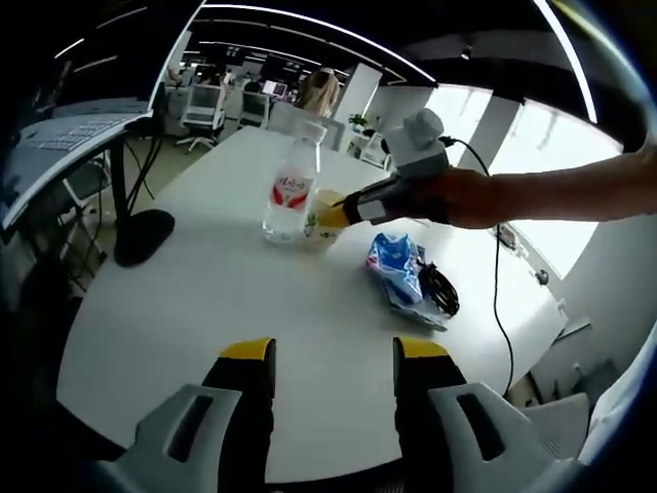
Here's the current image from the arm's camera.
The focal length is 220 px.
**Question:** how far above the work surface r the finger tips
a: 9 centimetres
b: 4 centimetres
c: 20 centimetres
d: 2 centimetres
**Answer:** a

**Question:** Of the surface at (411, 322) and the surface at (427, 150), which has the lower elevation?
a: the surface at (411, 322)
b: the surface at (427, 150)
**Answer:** a

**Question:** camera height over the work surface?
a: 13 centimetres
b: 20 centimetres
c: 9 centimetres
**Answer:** b

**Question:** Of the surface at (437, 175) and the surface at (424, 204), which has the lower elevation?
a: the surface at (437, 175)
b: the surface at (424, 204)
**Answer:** b

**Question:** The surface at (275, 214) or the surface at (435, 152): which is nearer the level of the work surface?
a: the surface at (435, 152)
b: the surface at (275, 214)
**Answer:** b

